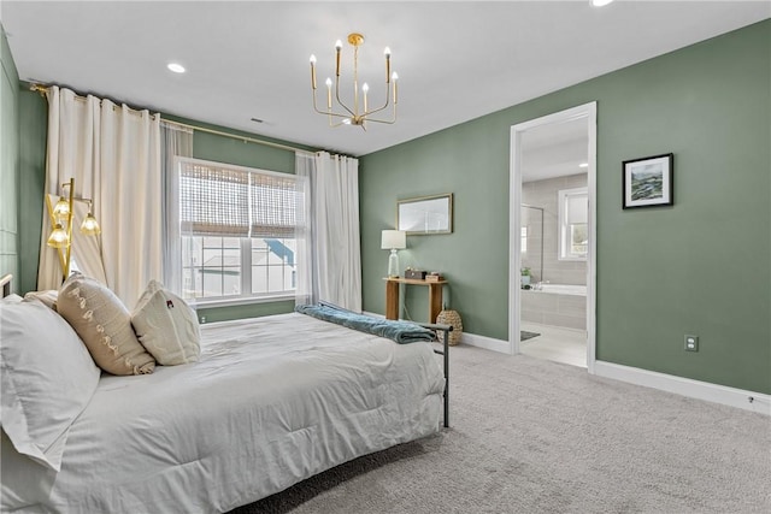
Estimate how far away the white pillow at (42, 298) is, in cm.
155.5
